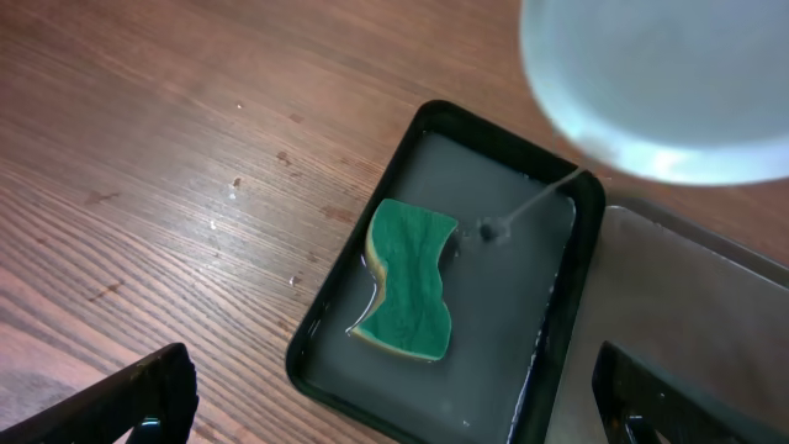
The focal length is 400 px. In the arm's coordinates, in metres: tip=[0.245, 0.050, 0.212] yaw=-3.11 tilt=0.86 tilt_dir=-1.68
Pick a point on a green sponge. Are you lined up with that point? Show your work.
Green sponge: at (407, 322)
Going straight down, the gripper lands at: (344, 381)
Gap right in the image ~ 0.042 m
Gap up in the image ~ 0.040 m
Image right, in the arm's axes = (cos(yaw), sin(yaw)) = (cos(-3.11), sin(-3.11)) = (-1.000, -0.032)
Image up, in the arm's axes = (-sin(yaw), cos(yaw)) = (0.032, -1.000)
Move = gap right * image right + gap up * image up = 0.042 * (-1.000, -0.032) + 0.040 * (0.032, -1.000) = (-0.041, -0.041) m
Target = tip + move = (0.245, 0.050) + (-0.041, -0.041) = (0.204, 0.009) m
Distance to move = sqrt((-0.041)**2 + (-0.041)**2) = 0.058 m
Lined up (within 0.02 m)? 0.058 >= 0.02, so no
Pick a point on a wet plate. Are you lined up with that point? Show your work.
Wet plate: at (466, 170)
Going straight down, the gripper lands at: (344, 381)
Gap right in the image ~ 0.106 m
Gap up in the image ~ 0.188 m
Image right, in the arm's axes = (cos(yaw), sin(yaw)) = (cos(-3.11), sin(-3.11)) = (-1.000, -0.032)
Image up, in the arm's axes = (-sin(yaw), cos(yaw)) = (0.032, -1.000)
Move = gap right * image right + gap up * image up = 0.106 * (-1.000, -0.032) + 0.188 * (0.032, -1.000) = (-0.100, -0.191) m
Target = tip + move = (0.245, 0.050) + (-0.100, -0.191) = (0.145, -0.141) m
Distance to move = sqrt((-0.100)**2 + (-0.191)**2) = 0.216 m
Lined up (within 0.02 m)? 0.216 >= 0.02, so no
